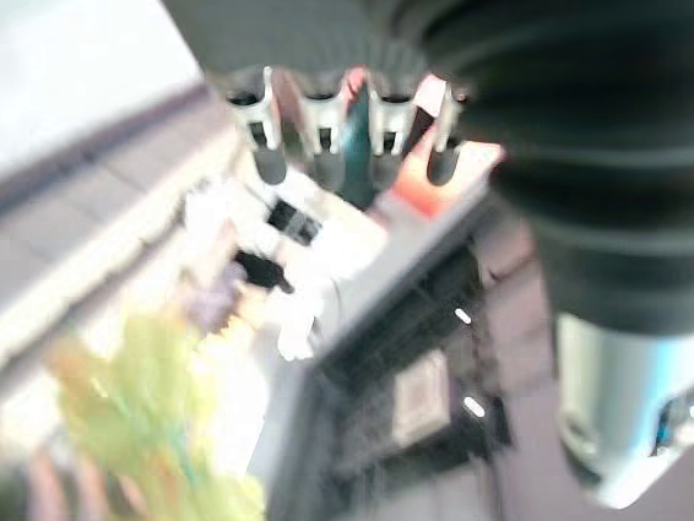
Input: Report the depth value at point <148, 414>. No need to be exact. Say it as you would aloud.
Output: twenty centimetres
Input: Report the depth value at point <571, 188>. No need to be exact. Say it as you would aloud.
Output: seven centimetres
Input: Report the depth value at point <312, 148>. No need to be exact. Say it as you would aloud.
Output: fourteen centimetres
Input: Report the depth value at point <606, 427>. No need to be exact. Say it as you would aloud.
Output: twelve centimetres
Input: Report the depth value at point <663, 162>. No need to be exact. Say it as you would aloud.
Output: six centimetres
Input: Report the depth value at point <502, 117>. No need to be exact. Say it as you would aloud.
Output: six centimetres
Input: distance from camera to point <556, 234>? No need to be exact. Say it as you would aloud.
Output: eight centimetres
